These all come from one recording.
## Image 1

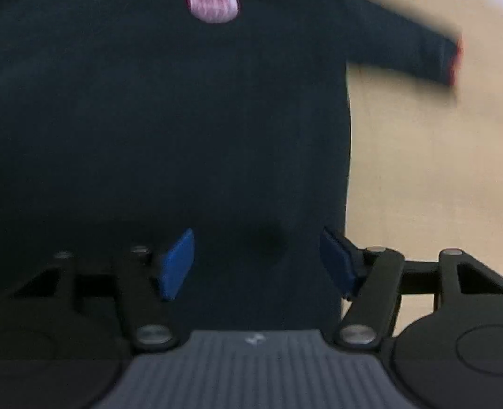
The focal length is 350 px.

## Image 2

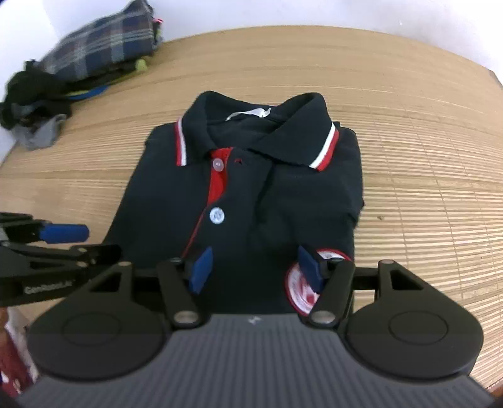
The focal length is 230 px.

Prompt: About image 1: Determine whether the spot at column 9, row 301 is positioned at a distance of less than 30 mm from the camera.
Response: Nope.

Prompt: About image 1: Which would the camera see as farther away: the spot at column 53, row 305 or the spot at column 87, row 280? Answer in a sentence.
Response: The spot at column 87, row 280 lies farther out.

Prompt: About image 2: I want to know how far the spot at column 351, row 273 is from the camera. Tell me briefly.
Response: Depth: 90 mm.

